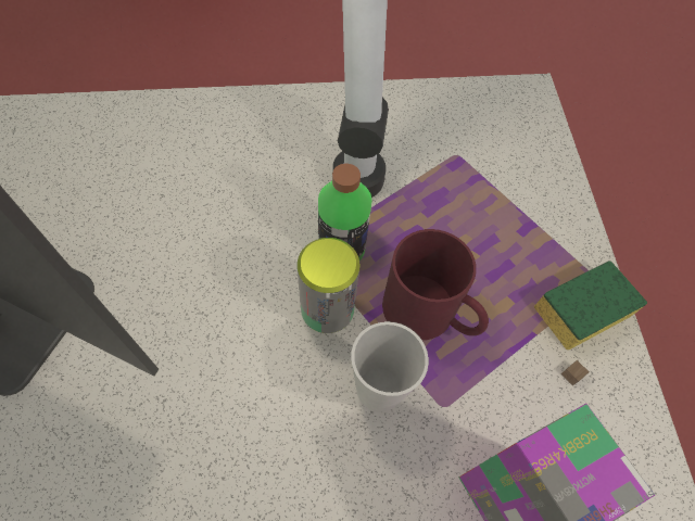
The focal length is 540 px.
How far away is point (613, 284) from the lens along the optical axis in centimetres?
65.9

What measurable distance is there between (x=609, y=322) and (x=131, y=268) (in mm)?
582

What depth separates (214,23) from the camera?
2.04 meters

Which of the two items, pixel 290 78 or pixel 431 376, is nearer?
pixel 431 376

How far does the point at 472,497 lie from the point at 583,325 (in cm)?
22.9

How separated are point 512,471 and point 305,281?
254 mm

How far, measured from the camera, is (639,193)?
1714mm

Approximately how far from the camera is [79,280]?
33.5 centimetres

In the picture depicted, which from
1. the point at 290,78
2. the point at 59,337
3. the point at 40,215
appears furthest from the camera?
the point at 290,78

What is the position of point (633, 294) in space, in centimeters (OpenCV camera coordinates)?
(33.1, 4.0, 65.4)

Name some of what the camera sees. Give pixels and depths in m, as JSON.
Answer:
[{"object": "cup", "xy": [388, 365], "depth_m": 0.621}, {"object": "box", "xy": [558, 475], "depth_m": 0.403}, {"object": "mug", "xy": [433, 277], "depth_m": 0.686}, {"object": "block", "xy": [575, 372], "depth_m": 0.628}]

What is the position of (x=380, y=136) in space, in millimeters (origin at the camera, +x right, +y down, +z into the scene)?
(38, -147, 643)

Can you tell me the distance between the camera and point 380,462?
0.59 meters

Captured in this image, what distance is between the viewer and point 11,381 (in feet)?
1.97

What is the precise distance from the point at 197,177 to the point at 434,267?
358mm

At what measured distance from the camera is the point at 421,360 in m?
0.54

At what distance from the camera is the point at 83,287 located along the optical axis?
34.1cm

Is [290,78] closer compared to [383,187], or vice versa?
[383,187]
